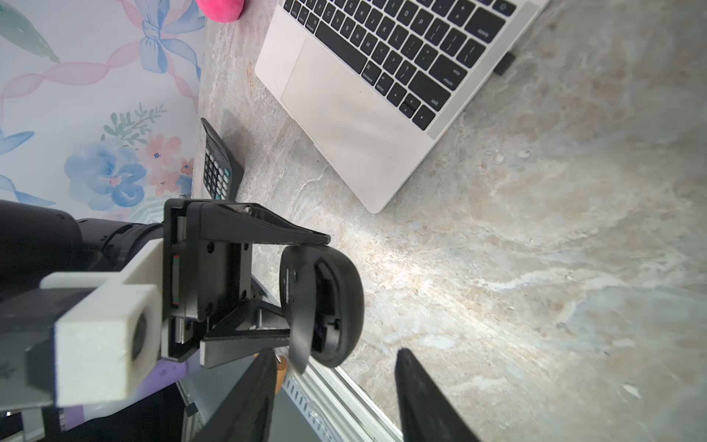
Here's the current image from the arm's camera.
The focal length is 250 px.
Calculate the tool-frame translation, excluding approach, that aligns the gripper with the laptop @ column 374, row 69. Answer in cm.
Aligning the claw with the laptop @ column 374, row 69 in the tool frame takes 3.6 cm to the right and 10.5 cm up.
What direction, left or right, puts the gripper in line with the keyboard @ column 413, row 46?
Right, no doubt.
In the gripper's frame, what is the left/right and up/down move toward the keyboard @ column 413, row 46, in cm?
Shift 7.0 cm to the right and 12.1 cm up.
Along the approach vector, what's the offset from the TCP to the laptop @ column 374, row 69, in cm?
24.2 cm more.
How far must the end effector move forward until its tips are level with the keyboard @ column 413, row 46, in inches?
It's 8.6 in.
